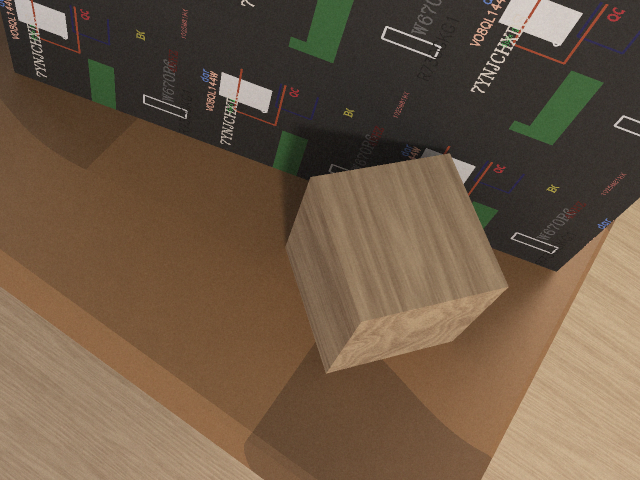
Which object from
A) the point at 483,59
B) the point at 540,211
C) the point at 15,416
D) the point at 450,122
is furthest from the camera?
the point at 15,416

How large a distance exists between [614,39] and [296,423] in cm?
12.3

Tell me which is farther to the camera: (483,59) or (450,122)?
(450,122)

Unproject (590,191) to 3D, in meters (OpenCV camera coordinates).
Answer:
(0.073, -0.013, 0.208)

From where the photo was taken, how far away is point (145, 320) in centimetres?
21.2

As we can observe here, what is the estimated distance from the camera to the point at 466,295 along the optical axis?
7.46 inches

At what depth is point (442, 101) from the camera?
0.195 meters

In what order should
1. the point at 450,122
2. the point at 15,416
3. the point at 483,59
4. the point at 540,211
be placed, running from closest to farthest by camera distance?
the point at 483,59 < the point at 450,122 < the point at 540,211 < the point at 15,416

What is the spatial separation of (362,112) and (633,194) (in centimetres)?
7.5

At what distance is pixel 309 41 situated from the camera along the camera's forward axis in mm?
191

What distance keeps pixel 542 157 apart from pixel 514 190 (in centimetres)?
1.7

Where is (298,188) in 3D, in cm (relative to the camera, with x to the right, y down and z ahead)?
(-0.7, -1.6, 24.2)

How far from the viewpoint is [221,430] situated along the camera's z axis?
0.698 feet

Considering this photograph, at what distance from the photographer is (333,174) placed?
0.198m

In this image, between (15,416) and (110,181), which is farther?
(15,416)

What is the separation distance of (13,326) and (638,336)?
31.40 inches

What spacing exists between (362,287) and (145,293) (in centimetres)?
6.7

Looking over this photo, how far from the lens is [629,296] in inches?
41.95

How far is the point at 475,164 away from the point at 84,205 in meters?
0.113

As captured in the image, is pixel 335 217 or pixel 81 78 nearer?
pixel 335 217

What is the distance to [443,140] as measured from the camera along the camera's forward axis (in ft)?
0.682

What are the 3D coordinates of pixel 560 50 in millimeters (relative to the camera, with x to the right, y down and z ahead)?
(53, -42, 171)

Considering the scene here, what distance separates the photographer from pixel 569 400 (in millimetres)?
975
